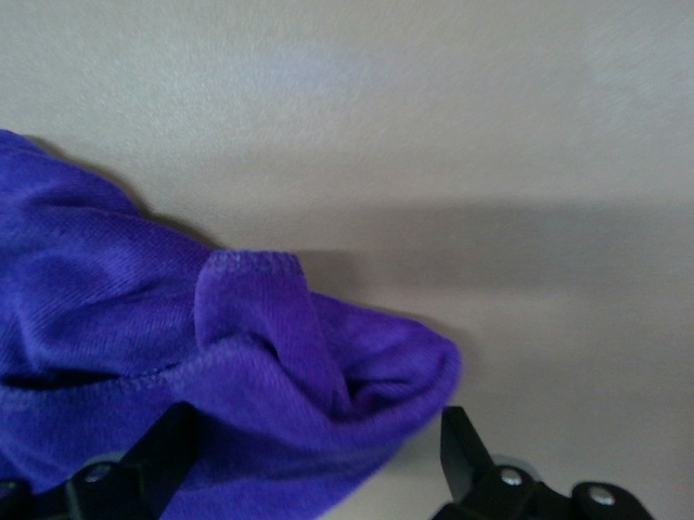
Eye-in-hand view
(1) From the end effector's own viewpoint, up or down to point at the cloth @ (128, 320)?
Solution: Up.
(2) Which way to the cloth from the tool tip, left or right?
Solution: Left.
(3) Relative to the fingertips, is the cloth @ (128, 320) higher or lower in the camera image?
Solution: Higher.
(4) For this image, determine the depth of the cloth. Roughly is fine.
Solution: About 13 centimetres.
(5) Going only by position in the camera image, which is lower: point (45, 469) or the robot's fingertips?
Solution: Point (45, 469).
